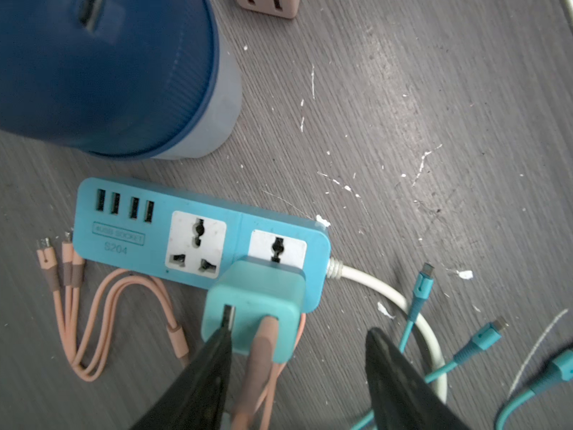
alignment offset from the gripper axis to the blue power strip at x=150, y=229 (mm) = left by 85 / up by 13
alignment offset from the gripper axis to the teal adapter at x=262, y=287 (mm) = left by 13 / up by 15
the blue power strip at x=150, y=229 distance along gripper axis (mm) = 59
